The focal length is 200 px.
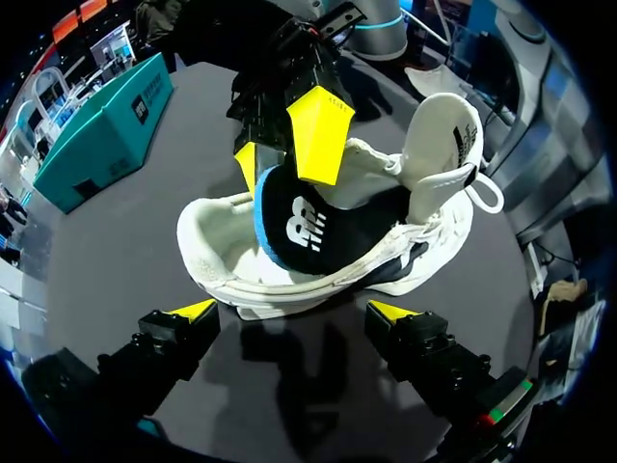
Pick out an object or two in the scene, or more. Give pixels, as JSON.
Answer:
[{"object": "insole", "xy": [300, 227]}]

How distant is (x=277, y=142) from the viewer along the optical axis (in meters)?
0.120

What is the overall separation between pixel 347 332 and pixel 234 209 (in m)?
0.149

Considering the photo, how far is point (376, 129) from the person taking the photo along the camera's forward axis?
30.1cm

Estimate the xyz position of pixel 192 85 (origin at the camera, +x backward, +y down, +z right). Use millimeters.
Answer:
(-411, -418, -314)

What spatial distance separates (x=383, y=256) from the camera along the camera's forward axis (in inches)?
3.93

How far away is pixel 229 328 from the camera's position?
0.576 feet

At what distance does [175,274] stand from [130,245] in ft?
0.327

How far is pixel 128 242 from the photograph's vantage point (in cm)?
21.0

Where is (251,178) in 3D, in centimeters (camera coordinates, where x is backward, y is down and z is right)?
(-11.1, -2.9, -2.9)

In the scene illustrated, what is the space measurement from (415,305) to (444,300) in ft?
0.141

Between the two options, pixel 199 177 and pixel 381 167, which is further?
pixel 199 177

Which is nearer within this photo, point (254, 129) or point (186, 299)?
point (254, 129)

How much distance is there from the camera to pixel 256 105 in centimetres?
12.3

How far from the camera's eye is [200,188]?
0.246m

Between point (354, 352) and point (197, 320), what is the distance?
0.153 m

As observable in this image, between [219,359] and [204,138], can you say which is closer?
[219,359]

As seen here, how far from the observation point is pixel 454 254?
164 millimetres
